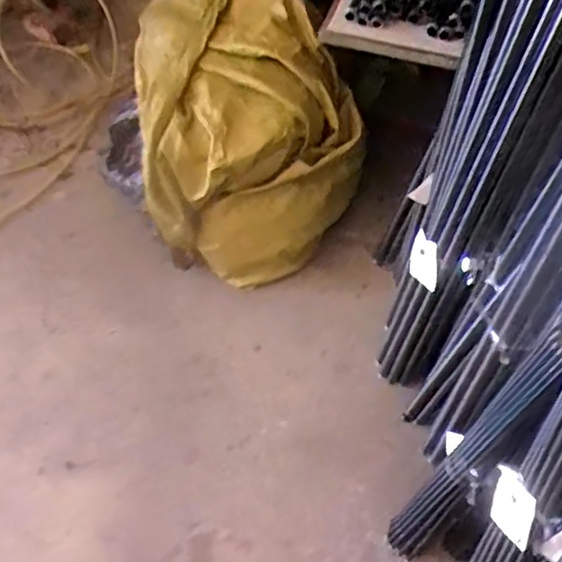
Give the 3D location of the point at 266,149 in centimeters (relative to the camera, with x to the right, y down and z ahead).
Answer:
(-2.8, -26.2, 127.6)

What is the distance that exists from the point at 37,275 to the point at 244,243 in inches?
19.76

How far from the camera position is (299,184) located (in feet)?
4.36

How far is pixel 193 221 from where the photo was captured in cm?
135.0

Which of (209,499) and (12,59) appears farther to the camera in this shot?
(12,59)

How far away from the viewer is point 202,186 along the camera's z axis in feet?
4.24

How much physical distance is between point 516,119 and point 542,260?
0.660 ft

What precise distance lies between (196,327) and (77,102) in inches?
38.02

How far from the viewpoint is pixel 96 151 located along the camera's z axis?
182.7 centimetres

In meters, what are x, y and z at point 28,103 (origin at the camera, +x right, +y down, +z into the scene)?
(-0.627, -0.440, 1.647)

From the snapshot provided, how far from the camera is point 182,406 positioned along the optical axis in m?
1.33

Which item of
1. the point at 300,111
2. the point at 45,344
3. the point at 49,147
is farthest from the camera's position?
the point at 49,147

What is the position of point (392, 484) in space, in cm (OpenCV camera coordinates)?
(21.6, 39.4, 119.2)

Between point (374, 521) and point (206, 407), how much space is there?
0.41 meters

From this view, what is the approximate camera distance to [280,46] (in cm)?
124.8

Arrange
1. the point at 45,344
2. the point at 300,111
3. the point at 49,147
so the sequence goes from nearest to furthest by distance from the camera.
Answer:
the point at 300,111
the point at 45,344
the point at 49,147

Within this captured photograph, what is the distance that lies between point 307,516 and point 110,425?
453 millimetres

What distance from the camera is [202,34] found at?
4.184 ft

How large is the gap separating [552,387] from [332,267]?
26.41 inches

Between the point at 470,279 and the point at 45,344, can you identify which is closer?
the point at 470,279

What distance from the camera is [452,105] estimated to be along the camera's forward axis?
1019mm

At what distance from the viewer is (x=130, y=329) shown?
1472 millimetres
